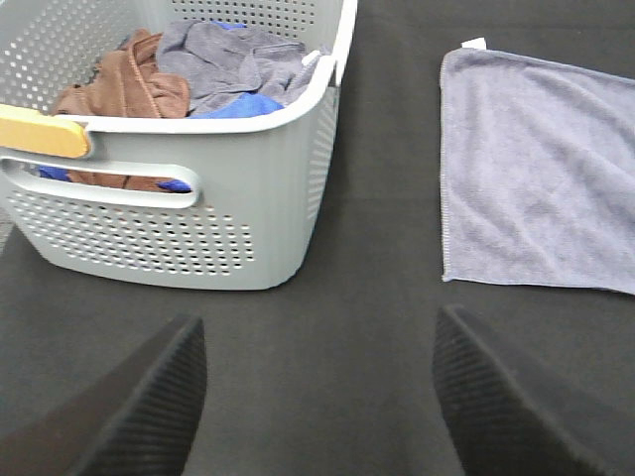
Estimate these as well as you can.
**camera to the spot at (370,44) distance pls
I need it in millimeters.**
640

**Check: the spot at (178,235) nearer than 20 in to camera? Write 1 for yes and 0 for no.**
1

